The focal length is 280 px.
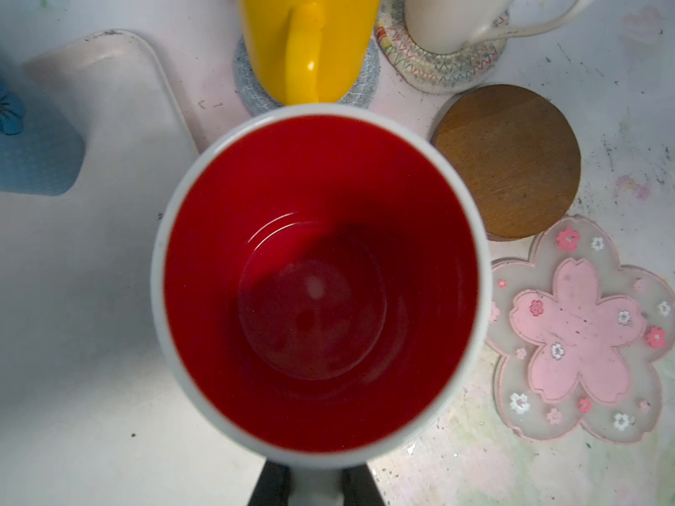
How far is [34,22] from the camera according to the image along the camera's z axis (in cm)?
21.1

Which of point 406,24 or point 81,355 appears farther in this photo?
point 406,24

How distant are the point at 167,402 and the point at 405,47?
11.77 inches

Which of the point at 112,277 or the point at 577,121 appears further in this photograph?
the point at 577,121

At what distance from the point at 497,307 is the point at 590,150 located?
141mm

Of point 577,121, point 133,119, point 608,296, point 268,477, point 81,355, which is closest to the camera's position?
point 268,477

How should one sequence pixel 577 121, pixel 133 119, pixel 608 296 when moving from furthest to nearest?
1. pixel 577 121
2. pixel 608 296
3. pixel 133 119

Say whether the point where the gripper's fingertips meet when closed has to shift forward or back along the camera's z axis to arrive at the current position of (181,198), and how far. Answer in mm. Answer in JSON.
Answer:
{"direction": "back", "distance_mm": 18}

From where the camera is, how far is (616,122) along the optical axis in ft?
0.837

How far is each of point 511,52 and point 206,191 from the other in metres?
0.280

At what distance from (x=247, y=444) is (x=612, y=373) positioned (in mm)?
276

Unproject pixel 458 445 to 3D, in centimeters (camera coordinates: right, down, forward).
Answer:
(8.5, 12.7, 19.9)

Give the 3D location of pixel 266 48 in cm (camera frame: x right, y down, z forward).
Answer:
(-4.1, -10.7, 16.7)

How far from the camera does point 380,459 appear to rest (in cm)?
19.2

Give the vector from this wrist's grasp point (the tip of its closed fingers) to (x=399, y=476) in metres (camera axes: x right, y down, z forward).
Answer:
(0.052, 0.087, 0.101)

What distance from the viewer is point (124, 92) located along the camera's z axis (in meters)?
0.208

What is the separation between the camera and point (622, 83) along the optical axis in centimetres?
26.1

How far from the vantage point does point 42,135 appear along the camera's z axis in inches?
6.08

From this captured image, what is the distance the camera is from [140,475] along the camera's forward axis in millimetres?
167

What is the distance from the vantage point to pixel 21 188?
0.161 m

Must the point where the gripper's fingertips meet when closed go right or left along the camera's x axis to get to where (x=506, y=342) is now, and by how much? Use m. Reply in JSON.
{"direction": "right", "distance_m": 0.131}

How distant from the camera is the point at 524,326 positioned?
0.715ft

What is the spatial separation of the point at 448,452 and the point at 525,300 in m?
0.117

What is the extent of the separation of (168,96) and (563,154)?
297 mm

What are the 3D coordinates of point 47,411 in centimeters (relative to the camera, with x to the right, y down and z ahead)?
(-19.5, 9.9, 16.6)

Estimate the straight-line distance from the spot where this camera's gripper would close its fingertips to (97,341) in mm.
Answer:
179

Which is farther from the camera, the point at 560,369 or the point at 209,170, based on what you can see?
the point at 560,369
